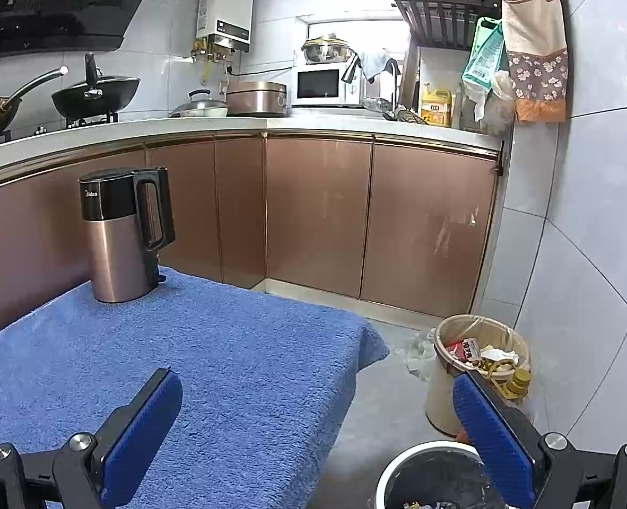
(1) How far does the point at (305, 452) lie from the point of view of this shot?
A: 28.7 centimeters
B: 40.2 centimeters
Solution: A
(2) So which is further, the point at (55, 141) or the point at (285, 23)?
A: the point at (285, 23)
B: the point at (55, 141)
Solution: A
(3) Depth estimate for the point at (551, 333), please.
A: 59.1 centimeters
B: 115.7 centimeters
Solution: A
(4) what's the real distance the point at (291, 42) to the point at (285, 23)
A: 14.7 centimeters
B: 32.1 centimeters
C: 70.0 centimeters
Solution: A
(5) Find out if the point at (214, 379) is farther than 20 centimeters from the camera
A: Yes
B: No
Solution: A
